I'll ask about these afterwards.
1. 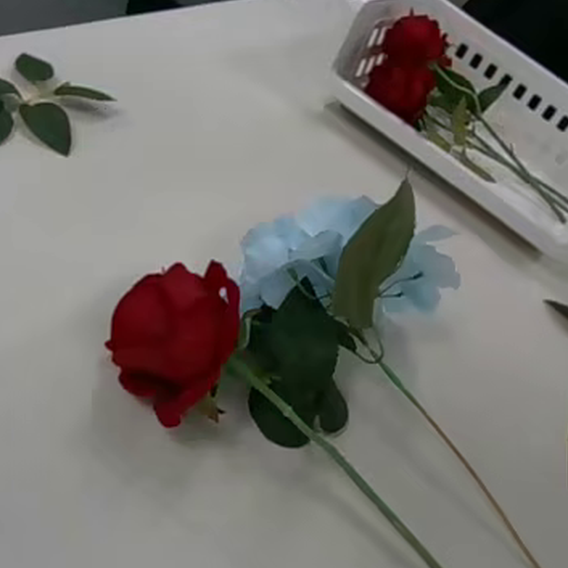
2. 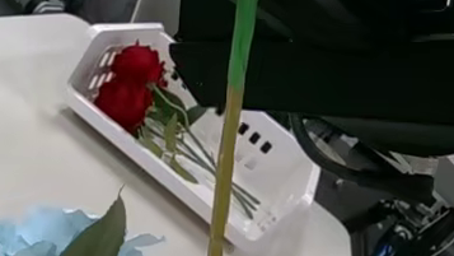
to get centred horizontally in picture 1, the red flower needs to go left.
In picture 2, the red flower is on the left.
